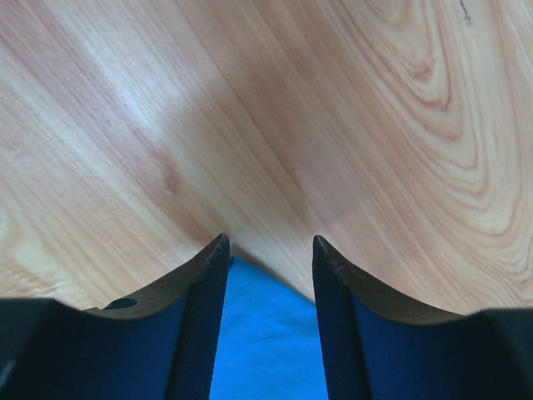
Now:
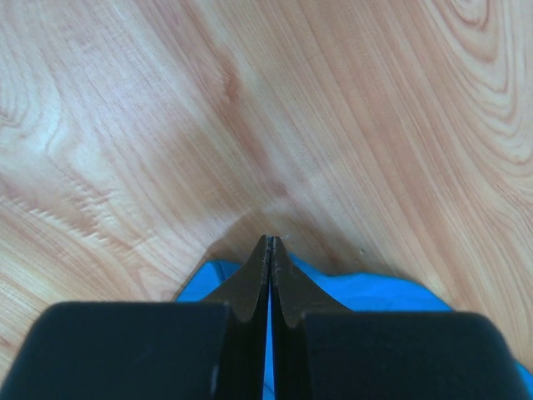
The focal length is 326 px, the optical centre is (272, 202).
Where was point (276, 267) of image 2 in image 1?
on the gripper
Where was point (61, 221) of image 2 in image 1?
hidden
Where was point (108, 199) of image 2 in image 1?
[55, 289]
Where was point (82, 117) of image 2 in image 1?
[20, 216]
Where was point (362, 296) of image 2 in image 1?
hidden
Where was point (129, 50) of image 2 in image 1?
[62, 153]
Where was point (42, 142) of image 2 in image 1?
out of view
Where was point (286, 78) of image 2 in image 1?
[230, 170]
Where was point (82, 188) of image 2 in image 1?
[27, 280]
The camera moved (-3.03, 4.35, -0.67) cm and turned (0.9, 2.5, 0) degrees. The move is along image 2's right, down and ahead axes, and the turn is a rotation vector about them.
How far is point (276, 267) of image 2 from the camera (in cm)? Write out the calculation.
Match in image 1: it moves with the camera, so can't triangulate
Estimated depth ≈ 10.5 cm
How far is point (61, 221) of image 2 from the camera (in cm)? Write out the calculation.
Match in image 1: hidden, so can't triangulate
Estimated depth ≈ 14.9 cm
